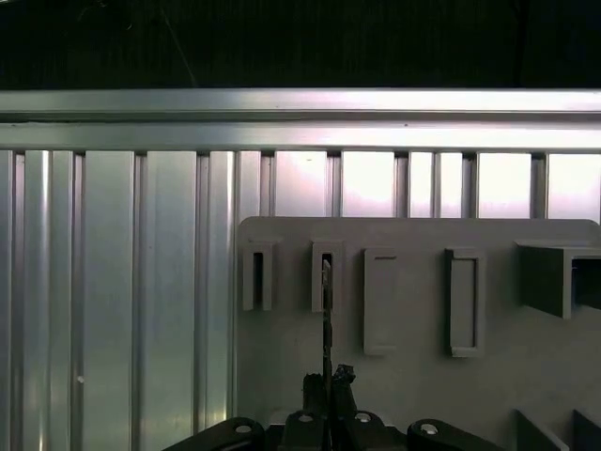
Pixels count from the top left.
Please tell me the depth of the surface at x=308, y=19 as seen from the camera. 1013 millimetres
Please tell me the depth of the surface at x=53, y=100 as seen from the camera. 228 millimetres
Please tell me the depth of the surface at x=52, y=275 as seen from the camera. 229 millimetres
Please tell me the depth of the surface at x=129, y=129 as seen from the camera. 226 millimetres
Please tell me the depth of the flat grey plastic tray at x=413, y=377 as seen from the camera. 213 millimetres
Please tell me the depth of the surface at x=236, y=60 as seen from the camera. 1023 millimetres
